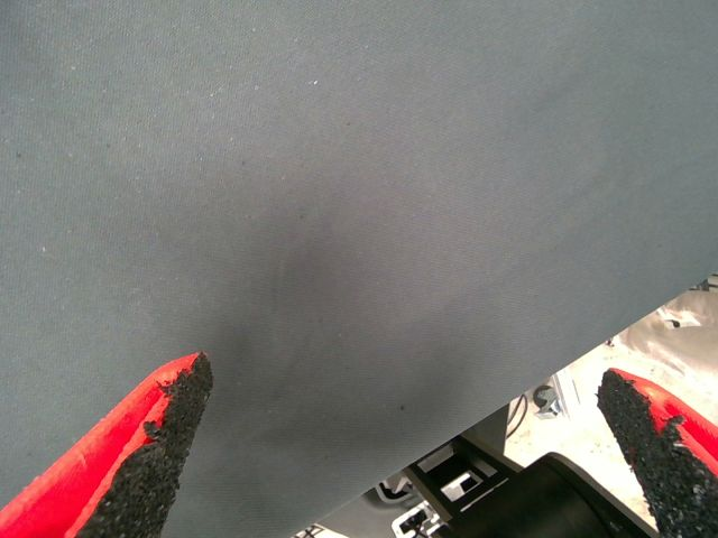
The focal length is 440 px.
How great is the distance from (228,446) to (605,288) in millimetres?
183

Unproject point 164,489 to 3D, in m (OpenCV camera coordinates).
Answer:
(-0.035, 0.038, 0.076)

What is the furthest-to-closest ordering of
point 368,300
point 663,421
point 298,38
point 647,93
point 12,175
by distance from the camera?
point 647,93
point 368,300
point 298,38
point 12,175
point 663,421

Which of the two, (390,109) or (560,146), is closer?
(390,109)

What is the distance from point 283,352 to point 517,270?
10.6cm

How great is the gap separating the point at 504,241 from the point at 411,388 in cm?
7.4

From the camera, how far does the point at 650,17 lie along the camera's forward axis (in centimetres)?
19.5

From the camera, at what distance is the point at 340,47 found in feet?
0.497

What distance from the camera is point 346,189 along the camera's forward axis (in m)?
0.160

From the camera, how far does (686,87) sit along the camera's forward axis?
0.209 metres

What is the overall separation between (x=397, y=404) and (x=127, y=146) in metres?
0.136

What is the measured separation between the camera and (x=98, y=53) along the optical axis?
12.8 centimetres

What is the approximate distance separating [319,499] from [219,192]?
0.126 metres

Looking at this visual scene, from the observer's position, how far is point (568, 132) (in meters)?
0.189

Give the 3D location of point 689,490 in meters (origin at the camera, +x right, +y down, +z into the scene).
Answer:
(0.053, 0.035, 0.071)

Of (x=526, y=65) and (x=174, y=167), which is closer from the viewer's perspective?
(x=174, y=167)

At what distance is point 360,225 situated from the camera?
16.4cm

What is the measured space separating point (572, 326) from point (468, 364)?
2.30 inches

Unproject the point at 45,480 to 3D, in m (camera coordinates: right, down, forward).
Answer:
(-0.045, 0.029, 0.061)

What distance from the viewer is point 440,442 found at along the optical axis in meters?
0.191

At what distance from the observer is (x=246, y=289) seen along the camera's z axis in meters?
0.153

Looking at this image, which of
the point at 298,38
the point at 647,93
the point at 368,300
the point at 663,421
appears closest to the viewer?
the point at 663,421
